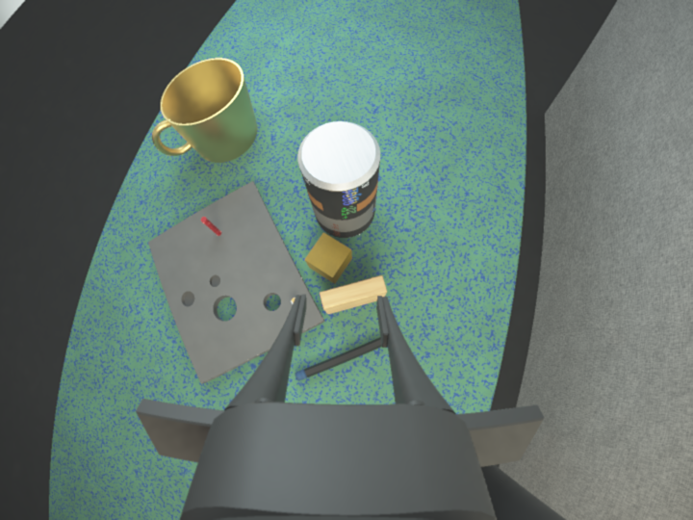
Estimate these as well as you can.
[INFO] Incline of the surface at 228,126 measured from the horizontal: 86 deg
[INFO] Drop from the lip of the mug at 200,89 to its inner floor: 9 cm
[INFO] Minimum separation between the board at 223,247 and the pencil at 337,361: 3 cm
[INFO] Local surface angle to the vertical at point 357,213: 0 deg
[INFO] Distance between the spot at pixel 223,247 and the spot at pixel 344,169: 18 cm
